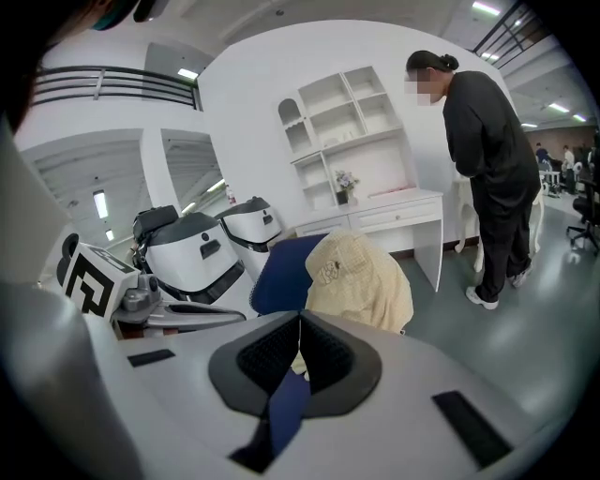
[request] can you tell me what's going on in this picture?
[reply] a wide-angle view from a gripper shows a cream cloth and something dark blue in front of it, white and black robot-like machines on the left, a white desk with shelves behind, and a person in dark clothes standing on the right.
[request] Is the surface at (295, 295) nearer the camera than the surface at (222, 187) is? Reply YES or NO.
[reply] YES.
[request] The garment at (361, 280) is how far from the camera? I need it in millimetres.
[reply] About 238 mm.
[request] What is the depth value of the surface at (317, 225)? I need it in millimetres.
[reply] About 926 mm.
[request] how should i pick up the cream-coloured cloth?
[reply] pinch a loose fold of the fabric and lift it slowly so it doesn't snag.
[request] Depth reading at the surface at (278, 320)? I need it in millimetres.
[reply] About 86 mm.
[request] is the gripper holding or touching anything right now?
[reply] it looks like a strip of dark blue material is between the black jaws.
